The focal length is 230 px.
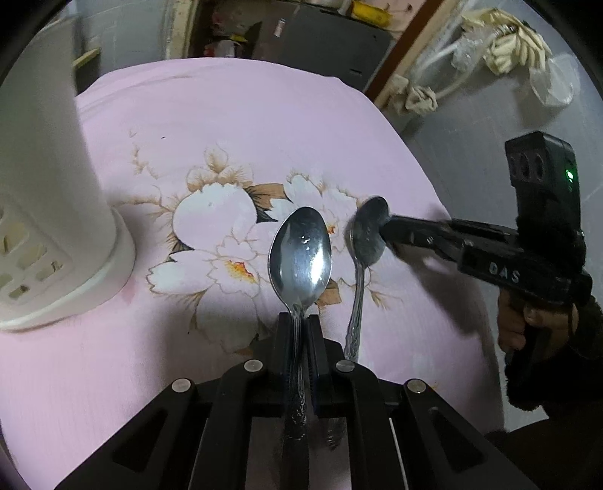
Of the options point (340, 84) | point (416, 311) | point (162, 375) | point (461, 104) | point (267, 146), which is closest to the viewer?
point (162, 375)

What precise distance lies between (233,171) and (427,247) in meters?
0.144

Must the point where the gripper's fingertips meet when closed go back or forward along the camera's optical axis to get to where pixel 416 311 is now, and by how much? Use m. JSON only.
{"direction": "forward", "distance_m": 0.023}

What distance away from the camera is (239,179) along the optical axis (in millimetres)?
149

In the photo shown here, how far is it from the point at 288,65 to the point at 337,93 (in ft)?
2.430

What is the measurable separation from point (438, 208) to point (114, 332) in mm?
324

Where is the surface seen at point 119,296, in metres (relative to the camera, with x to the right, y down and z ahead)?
(-0.098, 0.018, 0.099)

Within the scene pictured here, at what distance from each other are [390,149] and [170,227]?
0.267 meters

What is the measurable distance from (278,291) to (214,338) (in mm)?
42

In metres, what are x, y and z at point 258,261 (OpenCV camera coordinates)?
(-0.022, -0.001, 0.130)

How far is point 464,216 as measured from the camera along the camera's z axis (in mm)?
571

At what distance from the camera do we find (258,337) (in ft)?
0.368

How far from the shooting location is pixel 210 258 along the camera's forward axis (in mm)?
123

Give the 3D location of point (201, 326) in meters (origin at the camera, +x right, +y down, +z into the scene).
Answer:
(-0.049, 0.032, 0.107)

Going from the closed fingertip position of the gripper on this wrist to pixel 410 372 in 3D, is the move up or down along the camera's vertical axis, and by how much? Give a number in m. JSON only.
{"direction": "down", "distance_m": 0.039}

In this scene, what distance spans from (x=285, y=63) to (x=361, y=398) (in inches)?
43.35

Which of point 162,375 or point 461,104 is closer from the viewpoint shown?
point 162,375

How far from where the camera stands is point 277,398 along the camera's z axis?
0.068 metres

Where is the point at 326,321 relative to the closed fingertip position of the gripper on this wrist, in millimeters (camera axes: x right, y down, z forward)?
(16, -2, -3)

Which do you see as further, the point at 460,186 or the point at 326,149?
the point at 460,186

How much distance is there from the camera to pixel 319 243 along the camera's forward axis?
0.127 meters

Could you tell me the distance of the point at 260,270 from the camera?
12.8 cm

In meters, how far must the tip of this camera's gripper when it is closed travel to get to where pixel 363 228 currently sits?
0.079

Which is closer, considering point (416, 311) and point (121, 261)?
point (121, 261)

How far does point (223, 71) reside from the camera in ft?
0.666

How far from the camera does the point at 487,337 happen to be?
0.575 ft

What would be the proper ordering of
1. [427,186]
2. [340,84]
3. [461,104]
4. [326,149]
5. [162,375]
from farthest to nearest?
[461,104], [340,84], [427,186], [326,149], [162,375]
